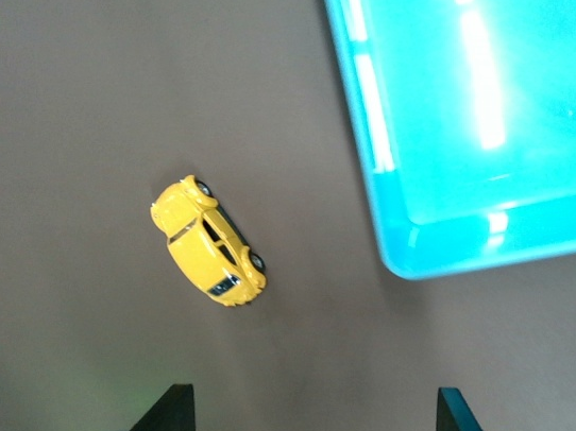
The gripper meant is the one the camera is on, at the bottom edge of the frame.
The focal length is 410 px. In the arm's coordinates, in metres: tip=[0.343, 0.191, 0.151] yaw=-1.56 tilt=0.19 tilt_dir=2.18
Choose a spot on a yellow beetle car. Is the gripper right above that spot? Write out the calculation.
Yellow beetle car: pixel (207, 245)
Spot straight below the gripper: (361, 295)
Offset right in the picture: about -0.107 m
Offset up in the picture: about 0.044 m
Picture right, in the arm's axes = (cos(yaw), sin(yaw)) = (cos(-1.56), sin(-1.56)) = (0.011, -1.000)
Picture up, in the arm's axes = (-sin(yaw), cos(yaw)) = (1.000, 0.011)
Move = offset right * picture right + offset up * picture up = -0.107 * (0.011, -1.000) + 0.044 * (1.000, 0.011) = (0.043, 0.107) m
New position = tip + move = (0.343, 0.191) + (0.043, 0.107) = (0.386, 0.298) m
Length of the move = sqrt(0.043^2 + 0.107^2) = 0.115 m
Lined up (within 0.02 m)? 0.115 >= 0.02, so no
